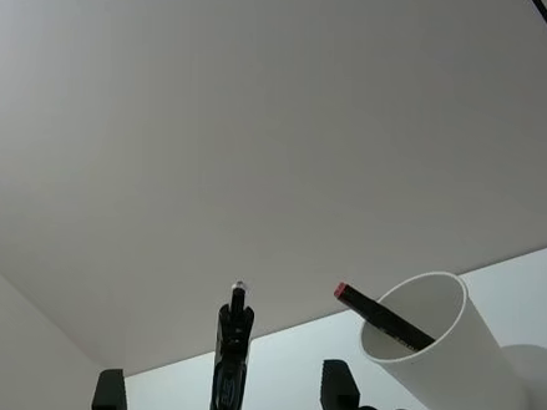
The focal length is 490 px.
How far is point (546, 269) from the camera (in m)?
0.46
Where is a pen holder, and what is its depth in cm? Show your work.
Location: (461, 378)
Endpoints: (406, 388), (492, 338)
Apparent size = √((492 - 406)² + (388 - 338)²) = 99 px
Real size ≈ 7.0 cm
Depth = focal length × real size / apparent size = 490 × 7.0 / 99 = 34.6 cm
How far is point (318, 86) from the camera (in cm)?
47.6
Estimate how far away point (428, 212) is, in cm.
51.3
